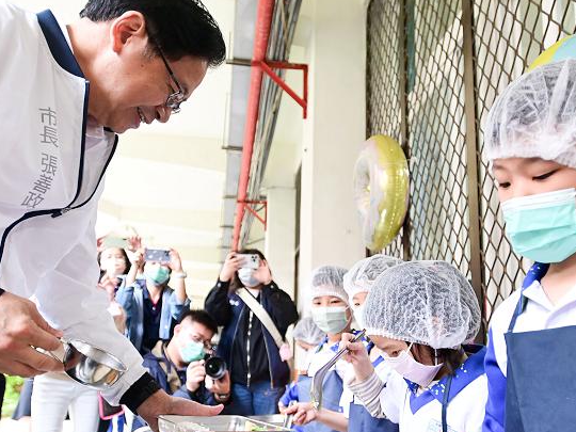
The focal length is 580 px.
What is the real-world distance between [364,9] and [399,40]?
44.3 inches

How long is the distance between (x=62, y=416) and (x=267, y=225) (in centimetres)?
582

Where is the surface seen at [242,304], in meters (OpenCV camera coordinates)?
(-0.32, 0.63, 4.02)

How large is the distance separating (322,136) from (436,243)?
1.70m

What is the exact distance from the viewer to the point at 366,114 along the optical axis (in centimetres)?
484

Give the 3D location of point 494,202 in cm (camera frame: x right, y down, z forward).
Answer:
(93, -6, 264)

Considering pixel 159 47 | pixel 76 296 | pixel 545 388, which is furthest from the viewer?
pixel 76 296

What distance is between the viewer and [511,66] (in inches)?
101

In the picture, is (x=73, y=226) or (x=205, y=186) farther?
(x=205, y=186)

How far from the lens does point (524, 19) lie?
245 centimetres

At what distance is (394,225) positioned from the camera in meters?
3.50

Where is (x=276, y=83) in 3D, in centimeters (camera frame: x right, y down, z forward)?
(-9, -107, 480)

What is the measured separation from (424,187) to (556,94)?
100 inches

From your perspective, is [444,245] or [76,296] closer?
[76,296]

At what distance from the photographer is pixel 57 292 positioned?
4.77ft

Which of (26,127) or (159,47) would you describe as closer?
(26,127)

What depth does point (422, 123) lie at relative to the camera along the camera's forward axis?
360 centimetres

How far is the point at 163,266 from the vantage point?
4.73m

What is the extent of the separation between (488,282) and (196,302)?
18630 millimetres

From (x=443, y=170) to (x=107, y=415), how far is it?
2.75 meters

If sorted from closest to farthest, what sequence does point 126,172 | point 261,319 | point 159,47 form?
point 159,47 < point 261,319 < point 126,172

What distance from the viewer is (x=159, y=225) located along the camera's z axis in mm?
12093

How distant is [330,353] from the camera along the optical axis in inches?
101
